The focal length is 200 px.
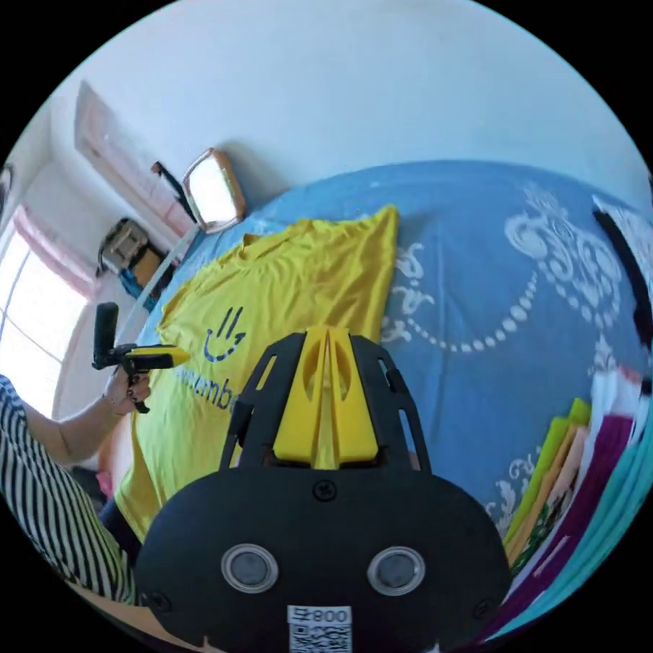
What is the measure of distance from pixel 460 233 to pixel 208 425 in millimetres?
653

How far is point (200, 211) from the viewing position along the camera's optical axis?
1087mm

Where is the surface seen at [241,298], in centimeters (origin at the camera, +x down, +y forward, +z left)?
(-7.9, 54.7, 24.0)

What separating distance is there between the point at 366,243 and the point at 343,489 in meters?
0.416

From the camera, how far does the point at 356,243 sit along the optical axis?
1.383 ft

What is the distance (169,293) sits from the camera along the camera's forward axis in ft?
3.274

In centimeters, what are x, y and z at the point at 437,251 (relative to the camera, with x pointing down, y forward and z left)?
(-14.4, 33.8, -20.8)

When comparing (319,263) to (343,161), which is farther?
(343,161)

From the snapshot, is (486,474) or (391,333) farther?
(391,333)

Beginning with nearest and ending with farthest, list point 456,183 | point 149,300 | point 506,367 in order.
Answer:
1. point 506,367
2. point 456,183
3. point 149,300

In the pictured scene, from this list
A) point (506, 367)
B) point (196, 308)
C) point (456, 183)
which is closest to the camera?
point (506, 367)

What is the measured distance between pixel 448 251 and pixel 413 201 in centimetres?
20.6

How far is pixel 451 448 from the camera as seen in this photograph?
187mm

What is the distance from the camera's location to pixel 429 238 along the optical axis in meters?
0.361

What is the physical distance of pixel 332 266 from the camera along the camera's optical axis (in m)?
0.419

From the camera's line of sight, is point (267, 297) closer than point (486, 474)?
No

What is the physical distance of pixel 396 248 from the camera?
1.268 feet

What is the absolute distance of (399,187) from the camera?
0.489 m

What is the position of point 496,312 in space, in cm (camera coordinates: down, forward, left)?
(-2.4, 23.7, -24.9)

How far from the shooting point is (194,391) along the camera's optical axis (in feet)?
1.449

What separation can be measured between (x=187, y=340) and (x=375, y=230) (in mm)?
638

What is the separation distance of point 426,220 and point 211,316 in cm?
64.1

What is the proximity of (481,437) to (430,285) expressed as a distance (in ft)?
0.790
